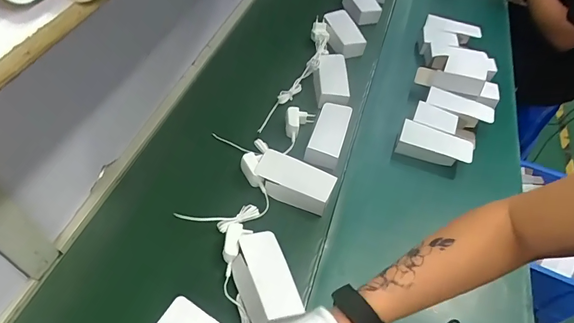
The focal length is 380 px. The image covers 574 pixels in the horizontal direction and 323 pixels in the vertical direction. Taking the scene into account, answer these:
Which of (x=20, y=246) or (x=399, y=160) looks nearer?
(x=20, y=246)

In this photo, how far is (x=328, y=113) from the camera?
825mm

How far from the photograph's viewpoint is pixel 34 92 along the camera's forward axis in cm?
61.4

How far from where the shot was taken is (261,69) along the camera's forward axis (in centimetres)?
113.6

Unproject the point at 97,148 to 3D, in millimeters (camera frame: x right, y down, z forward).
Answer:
(-348, -24, 698)

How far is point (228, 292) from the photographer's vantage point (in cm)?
58.3

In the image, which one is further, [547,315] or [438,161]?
[547,315]

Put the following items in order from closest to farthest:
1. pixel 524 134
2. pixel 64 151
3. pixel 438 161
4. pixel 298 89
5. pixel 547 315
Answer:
pixel 64 151 < pixel 438 161 < pixel 298 89 < pixel 547 315 < pixel 524 134

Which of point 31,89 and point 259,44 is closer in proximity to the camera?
point 31,89

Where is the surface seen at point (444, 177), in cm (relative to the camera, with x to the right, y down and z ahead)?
(32.3, 3.2, 77.7)

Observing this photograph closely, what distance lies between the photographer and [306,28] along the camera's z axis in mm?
1029

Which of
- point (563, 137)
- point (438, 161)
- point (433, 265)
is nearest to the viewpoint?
point (433, 265)

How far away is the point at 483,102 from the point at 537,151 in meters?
0.854

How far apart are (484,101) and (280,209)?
0.534 m

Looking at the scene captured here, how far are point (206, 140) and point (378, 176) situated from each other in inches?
14.07

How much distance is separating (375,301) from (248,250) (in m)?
0.287

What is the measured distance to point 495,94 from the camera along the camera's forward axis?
0.868 metres

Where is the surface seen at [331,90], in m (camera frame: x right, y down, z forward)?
(0.122, -0.196, 1.052)

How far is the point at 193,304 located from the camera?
533 millimetres

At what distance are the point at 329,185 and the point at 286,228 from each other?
0.111 m

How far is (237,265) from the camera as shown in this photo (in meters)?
0.593

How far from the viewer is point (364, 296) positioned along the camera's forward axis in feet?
1.174

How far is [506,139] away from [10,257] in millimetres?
936
